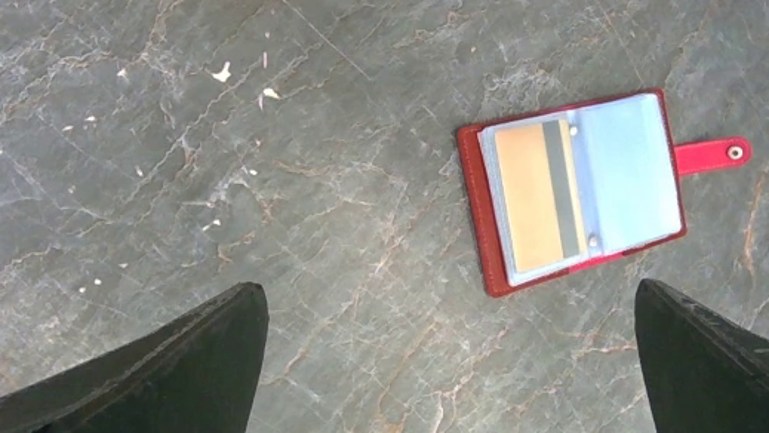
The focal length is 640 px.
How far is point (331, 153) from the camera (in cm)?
34.9
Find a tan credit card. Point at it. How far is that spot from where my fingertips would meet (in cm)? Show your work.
Where the fingertips would meet: pixel (447, 293), depth ≈ 14.9 cm
Tan credit card: pixel (531, 147), depth ≈ 38.9 cm
Ahead = object depth - fingertip depth = 38.9 - 14.9 = 24.0 cm
Right of the fingertips ≈ 4.7 cm
Down from the fingertips ≈ -5.8 cm
Total distance = sqrt(ahead^2 + right^2 + down^2) = sqrt(24.0^2 + 4.7^2 + (-5.8)^2) = 25.1 cm
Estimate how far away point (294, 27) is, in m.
0.340
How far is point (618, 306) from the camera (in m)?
0.431
